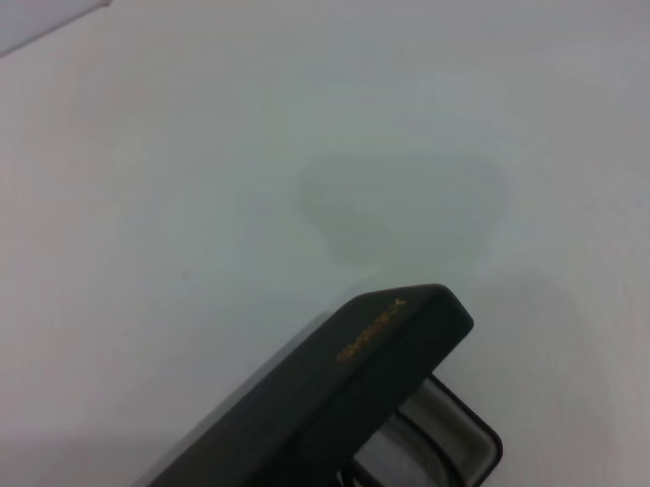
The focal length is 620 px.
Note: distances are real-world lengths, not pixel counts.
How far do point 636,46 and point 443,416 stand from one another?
25.8 cm

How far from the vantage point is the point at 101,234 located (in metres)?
0.270

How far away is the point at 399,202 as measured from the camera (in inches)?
11.54

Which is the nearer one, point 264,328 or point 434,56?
point 264,328

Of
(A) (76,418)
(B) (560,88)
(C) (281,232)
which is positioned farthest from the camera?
(B) (560,88)

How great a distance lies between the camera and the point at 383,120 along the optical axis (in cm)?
31.6

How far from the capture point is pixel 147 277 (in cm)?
26.3

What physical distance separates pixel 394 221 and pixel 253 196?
0.219 ft

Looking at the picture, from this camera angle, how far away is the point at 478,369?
25.8 cm

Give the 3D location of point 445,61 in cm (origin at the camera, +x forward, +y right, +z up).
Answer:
(33.9, 6.9, 10.1)

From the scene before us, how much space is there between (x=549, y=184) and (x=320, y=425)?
0.199 m

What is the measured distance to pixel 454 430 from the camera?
233mm

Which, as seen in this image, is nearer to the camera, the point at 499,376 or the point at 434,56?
the point at 499,376

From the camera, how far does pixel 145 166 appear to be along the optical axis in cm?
28.9

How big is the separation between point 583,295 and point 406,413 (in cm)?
10.4

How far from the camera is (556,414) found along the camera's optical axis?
0.252 meters

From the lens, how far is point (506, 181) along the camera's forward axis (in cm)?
30.5

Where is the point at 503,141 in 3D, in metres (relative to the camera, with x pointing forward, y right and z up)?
(0.317, 0.094, 0.053)

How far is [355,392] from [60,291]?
5.79 inches

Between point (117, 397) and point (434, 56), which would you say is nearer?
point (117, 397)

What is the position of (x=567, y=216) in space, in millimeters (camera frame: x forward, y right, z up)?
(299, 119, 14)

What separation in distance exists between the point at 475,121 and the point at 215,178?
137 mm

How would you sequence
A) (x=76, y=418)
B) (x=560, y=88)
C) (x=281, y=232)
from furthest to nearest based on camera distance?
(x=560, y=88)
(x=281, y=232)
(x=76, y=418)
